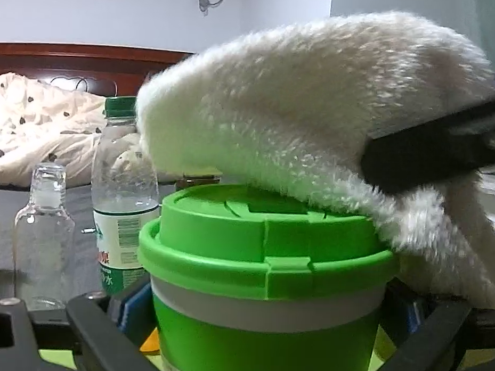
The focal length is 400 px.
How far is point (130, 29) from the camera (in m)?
1.933
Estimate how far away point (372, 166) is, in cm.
10.3
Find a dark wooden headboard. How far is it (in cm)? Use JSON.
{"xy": [109, 71], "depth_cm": 186.3}
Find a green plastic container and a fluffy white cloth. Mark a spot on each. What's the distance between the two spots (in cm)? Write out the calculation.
Green plastic container: pixel (269, 290), depth ≈ 8.7 cm
Fluffy white cloth: pixel (281, 109), depth ≈ 11.1 cm
Difference in the image plane ≈ 4.5 cm
Depth difference = 11.1 − 8.7 = 2.4 cm
Straight-line distance = √(difference in the image plane² + depth difference²) = √(4.5² + 2.4²) = 5.1 cm
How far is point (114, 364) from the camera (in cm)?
6.6
